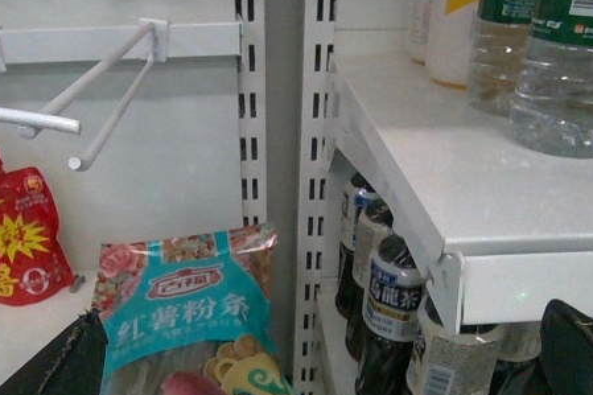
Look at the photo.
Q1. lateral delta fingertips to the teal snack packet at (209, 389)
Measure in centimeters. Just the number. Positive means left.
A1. +5.6

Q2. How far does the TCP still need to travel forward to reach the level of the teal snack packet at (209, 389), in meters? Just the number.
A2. 0.207

